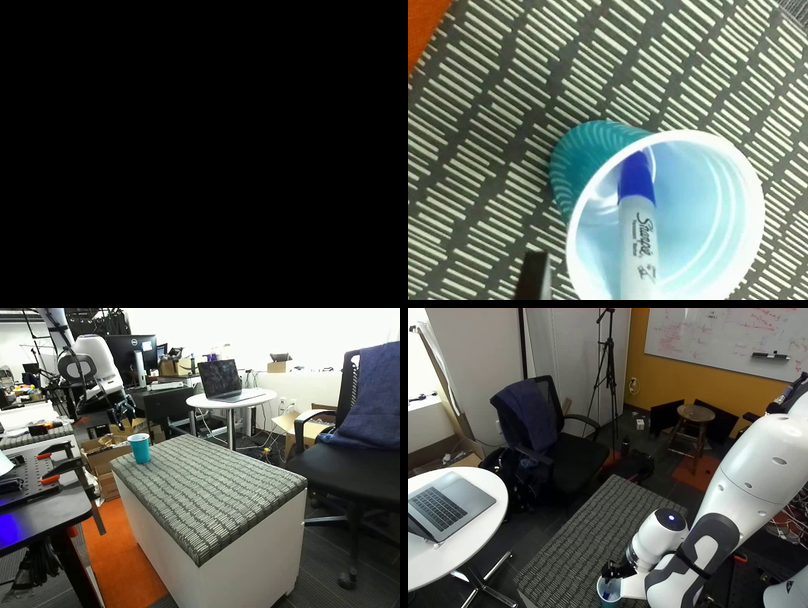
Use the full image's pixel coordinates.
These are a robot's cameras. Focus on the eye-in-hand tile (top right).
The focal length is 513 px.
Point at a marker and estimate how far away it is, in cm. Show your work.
Pixel: (638, 247)
Endpoints: (621, 245), (656, 244)
Apparent size = sqrt((656 - 621)**2 + (245 - 244)**2) = 35 px
Real size ~ 1.8 cm
Depth = focal length * real size / apparent size = 513 * 1.8 / 35 = 26.4 cm
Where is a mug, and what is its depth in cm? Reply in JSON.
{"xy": [694, 216], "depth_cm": 27.1}
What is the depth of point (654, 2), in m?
0.310
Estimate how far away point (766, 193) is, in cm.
37.4
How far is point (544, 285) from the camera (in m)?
0.135
